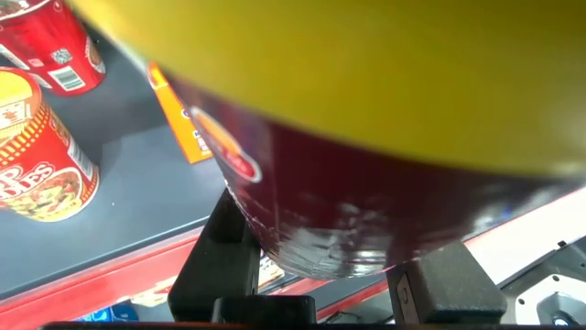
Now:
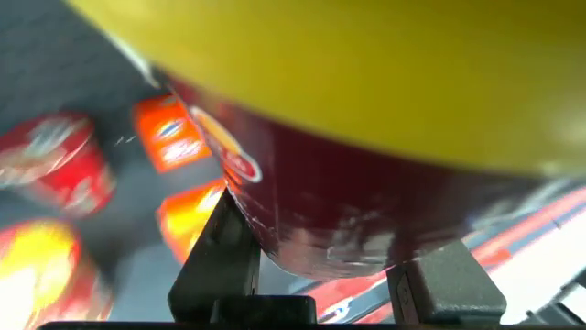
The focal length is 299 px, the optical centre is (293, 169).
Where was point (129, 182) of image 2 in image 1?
[121, 71]
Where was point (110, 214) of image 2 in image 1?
[98, 101]
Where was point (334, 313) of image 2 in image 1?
hidden
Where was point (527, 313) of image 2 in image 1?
[561, 243]
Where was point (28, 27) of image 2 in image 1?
out of view
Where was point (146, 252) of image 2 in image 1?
[138, 139]
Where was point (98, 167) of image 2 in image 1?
[81, 41]
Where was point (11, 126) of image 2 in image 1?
out of view
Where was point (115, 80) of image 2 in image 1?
out of view
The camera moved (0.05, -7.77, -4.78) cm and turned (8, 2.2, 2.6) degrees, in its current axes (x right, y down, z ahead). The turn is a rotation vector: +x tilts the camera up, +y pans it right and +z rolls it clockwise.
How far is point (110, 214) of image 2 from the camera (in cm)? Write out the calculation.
Match in image 1: (98, 101)
Lens distortion: small
Corrected for the turn = (98, 101) rotated by (-8, -2.2, -2.6) degrees = (83, 152)
Parallax in y = 152 - 214 = -62 px
Pixels from centre = 152 - 169 = -17 px
Depth = (focal length * move down - pixels from centre * move ahead) / parallax = (299 * (-7.77) - (-17) * (-4.78)) / (-62) = (-2323.23 - 81.26) / (-62) = -2404.49 / (-62) = 38.8 cm
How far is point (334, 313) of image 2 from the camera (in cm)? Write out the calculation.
Match in image 1: hidden, so can't triangulate
Depth by eye: about 33.0 cm
